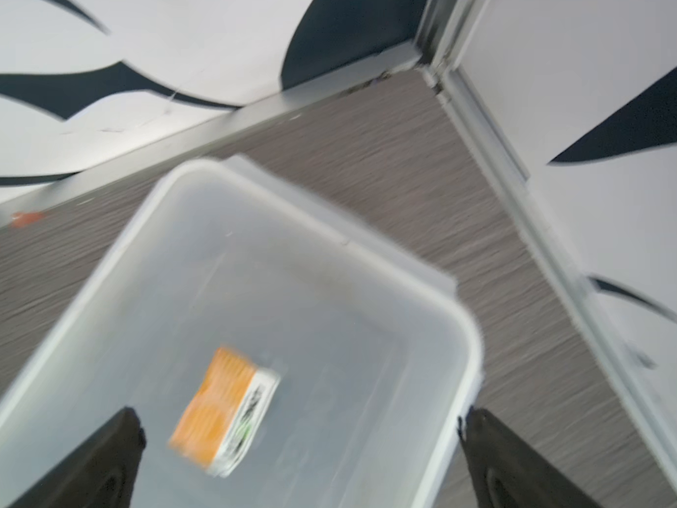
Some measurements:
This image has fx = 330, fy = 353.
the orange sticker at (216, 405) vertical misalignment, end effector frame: 1.2 inches down.
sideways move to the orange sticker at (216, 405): 1.6 inches to the left.
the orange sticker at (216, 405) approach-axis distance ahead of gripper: 1.1 inches.
